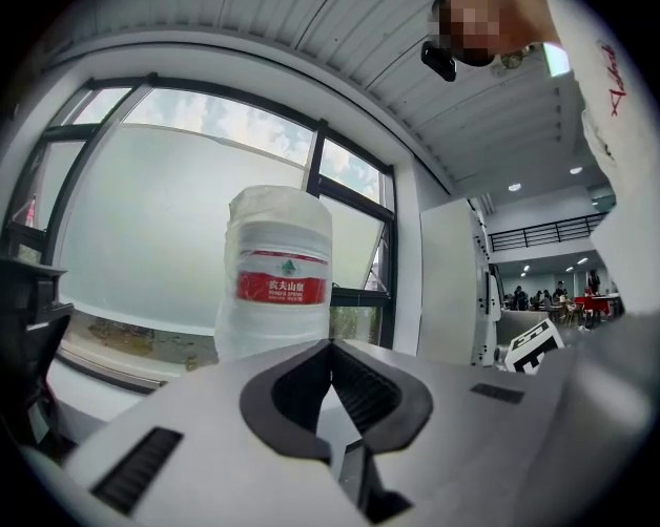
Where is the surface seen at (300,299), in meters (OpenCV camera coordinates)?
(-0.058, 0.071, 0.301)

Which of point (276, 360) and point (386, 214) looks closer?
point (276, 360)

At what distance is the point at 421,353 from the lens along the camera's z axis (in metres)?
1.034

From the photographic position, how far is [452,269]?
97.7 cm

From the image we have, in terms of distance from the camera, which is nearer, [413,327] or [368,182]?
[413,327]

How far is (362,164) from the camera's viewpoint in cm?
147.9

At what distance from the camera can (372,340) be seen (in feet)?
4.707

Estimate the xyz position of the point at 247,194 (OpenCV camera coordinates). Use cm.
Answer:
(-18.0, -15.0, 30.7)

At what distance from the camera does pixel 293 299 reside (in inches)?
11.56

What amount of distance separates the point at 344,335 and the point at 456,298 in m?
0.932

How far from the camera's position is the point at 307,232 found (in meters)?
0.313

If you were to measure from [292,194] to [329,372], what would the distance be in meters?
0.313

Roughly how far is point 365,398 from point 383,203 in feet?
5.846

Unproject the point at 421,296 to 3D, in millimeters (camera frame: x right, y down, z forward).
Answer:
(731, 265, 1145)

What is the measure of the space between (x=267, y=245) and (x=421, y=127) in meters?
2.147

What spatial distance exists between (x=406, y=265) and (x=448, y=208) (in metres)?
0.591

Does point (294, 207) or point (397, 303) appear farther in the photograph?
point (397, 303)

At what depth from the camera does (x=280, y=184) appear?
996 millimetres

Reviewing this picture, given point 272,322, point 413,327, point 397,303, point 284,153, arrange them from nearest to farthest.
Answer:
point 272,322 < point 284,153 < point 413,327 < point 397,303

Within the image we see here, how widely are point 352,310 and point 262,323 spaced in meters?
1.160

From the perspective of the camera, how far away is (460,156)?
1528 mm

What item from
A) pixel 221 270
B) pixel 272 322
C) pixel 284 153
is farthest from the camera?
pixel 284 153

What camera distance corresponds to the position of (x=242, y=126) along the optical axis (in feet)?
2.833
